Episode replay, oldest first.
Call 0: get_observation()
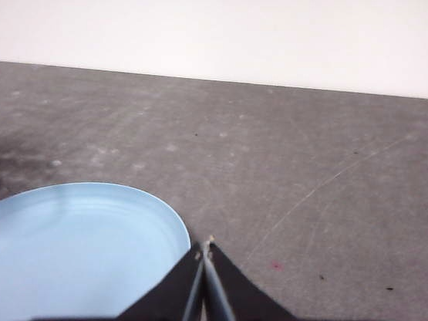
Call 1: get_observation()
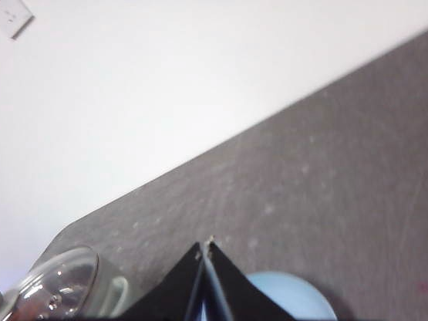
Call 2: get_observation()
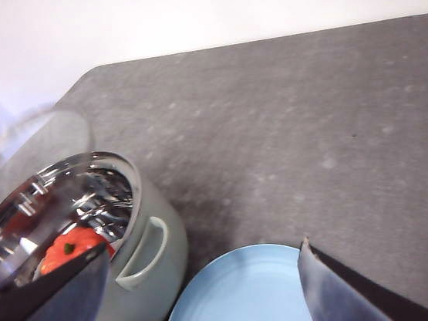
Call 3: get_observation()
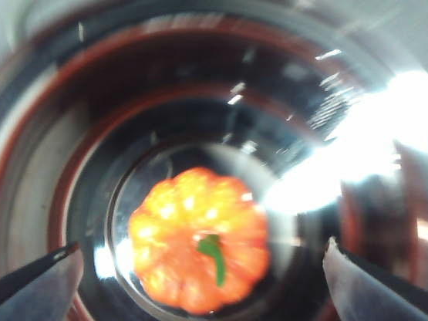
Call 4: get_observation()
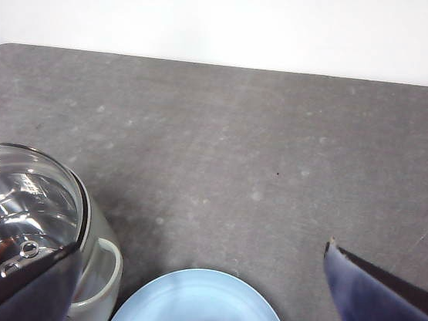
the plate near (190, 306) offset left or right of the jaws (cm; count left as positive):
1.6
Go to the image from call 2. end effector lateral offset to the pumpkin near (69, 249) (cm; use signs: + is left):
14.9
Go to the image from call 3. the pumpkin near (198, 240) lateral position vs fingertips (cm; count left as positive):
0.3
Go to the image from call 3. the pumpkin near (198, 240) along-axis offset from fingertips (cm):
5.3
